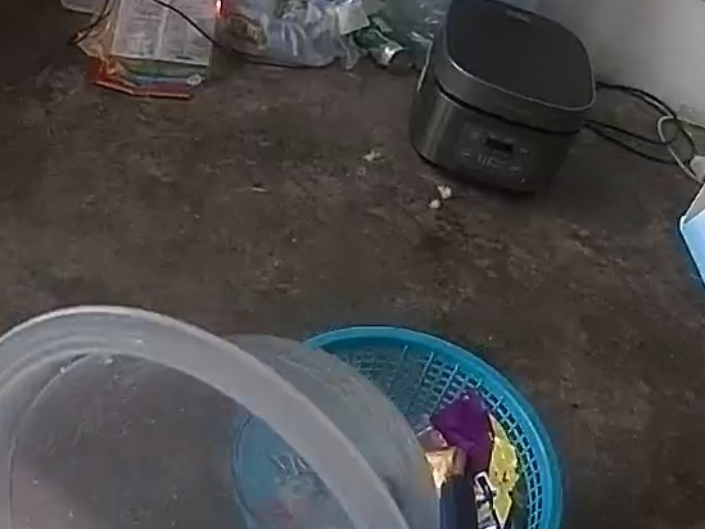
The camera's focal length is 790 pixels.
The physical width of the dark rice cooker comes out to 9.1 inches.
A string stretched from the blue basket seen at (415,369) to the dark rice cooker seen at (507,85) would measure 20.7 inches.
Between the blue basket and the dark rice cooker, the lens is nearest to the blue basket.
